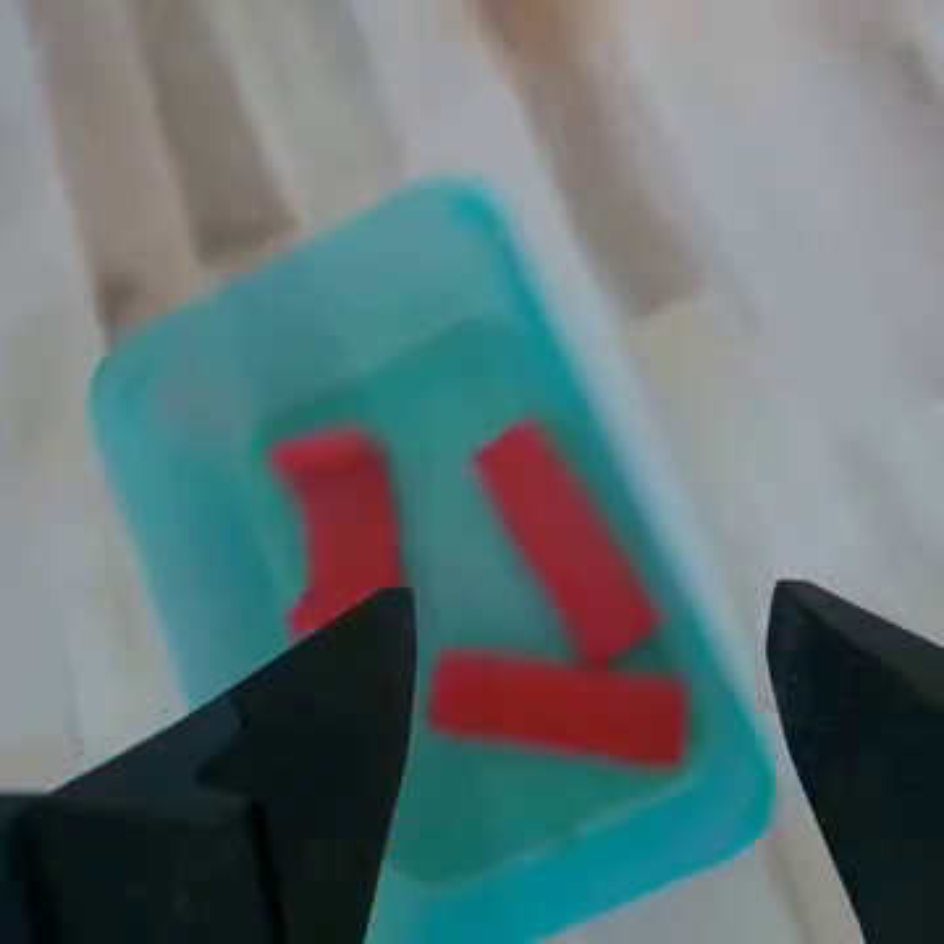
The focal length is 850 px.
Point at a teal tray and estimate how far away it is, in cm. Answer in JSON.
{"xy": [384, 336], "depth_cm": 28.6}
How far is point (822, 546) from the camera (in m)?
0.257
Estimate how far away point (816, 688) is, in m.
0.089
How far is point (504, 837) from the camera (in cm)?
25.4
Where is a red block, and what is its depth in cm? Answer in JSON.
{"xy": [588, 711], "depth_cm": 24.1}
